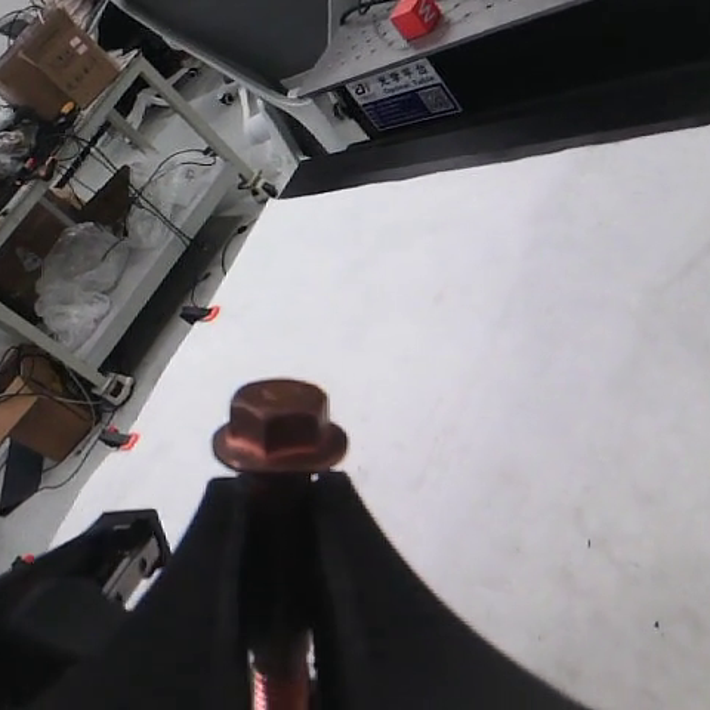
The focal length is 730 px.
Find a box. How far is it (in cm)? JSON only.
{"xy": [55, 65], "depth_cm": 178.2}
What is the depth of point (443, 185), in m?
0.62
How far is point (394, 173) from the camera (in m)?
0.69
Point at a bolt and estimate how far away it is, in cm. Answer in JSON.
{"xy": [278, 440], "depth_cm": 9.7}
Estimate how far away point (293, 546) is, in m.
0.10
